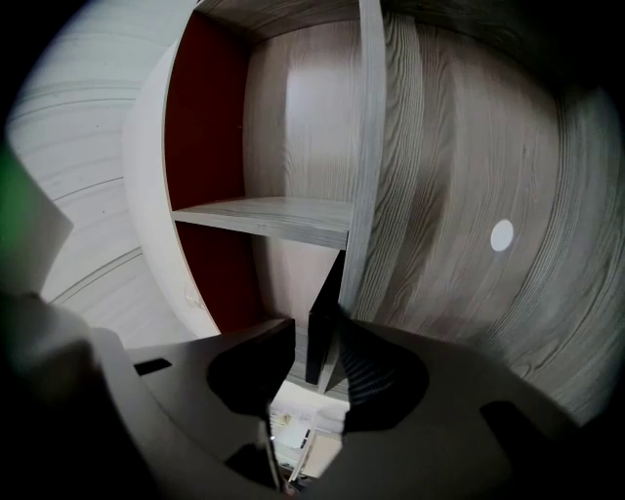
point (x=405, y=149) vs point (x=313, y=370) nearer camera - Point (x=313, y=370).
point (x=391, y=153) camera depth - 5.6 inches.
point (x=264, y=209) camera range - 4.9 inches.
distant one of point (x=343, y=156), point (x=339, y=304) - Point (x=343, y=156).
point (x=312, y=248) distance from point (x=339, y=304) - 5.8 inches.
real distance point (x=405, y=149) to point (x=264, y=209) - 6.7 inches.
